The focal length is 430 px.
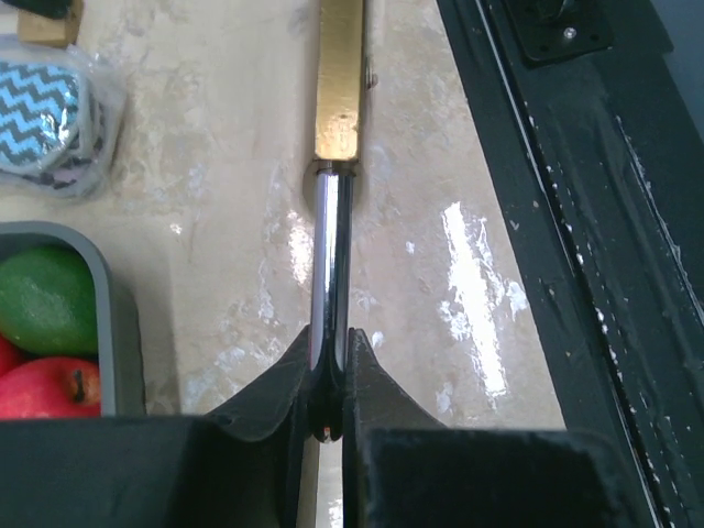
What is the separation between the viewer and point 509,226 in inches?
12.36

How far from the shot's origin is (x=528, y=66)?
1.119ft

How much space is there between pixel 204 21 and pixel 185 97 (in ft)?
0.265

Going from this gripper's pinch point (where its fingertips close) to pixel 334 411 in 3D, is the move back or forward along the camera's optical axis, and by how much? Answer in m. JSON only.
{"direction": "back", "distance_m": 0.045}

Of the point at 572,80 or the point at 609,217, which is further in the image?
the point at 572,80

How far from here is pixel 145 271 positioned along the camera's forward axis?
32.3 centimetres

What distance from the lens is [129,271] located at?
324 millimetres

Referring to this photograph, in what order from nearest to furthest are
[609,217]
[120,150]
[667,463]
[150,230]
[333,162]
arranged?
[333,162] → [667,463] → [609,217] → [150,230] → [120,150]

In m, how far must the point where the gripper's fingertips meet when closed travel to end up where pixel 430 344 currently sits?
0.157

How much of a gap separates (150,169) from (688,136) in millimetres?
412

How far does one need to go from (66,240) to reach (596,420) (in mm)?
354

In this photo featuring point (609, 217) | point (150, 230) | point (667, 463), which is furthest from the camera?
point (150, 230)

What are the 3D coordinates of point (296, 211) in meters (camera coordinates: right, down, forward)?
(-0.048, -0.042, 0.326)

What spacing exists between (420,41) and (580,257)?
0.221 metres

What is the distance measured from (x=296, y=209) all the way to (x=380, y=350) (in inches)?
4.84

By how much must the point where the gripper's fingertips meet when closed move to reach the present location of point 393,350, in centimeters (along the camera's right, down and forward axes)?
(3.1, 3.2, 14.5)

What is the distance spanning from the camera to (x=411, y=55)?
1.173 ft

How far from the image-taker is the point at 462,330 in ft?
0.962

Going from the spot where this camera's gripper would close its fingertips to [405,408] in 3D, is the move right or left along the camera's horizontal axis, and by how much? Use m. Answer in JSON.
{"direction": "right", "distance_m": 0.017}

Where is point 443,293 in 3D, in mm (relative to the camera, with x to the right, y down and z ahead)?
(59, 18, 301)

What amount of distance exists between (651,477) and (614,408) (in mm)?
43

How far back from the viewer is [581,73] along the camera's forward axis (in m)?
0.333

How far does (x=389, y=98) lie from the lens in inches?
13.69

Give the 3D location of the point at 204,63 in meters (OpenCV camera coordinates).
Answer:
(-0.135, -0.178, 0.371)

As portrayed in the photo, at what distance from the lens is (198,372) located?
0.980 ft

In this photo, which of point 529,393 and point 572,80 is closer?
point 529,393

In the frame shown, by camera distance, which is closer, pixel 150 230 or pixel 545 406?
pixel 545 406
